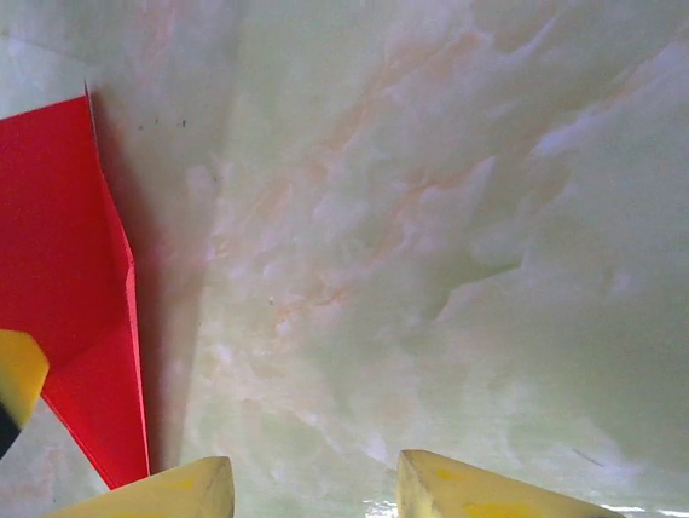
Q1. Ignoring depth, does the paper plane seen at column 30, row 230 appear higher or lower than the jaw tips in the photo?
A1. higher

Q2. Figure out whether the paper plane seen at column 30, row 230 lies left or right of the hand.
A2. left

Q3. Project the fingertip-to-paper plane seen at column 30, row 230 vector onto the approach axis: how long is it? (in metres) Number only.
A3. 0.133

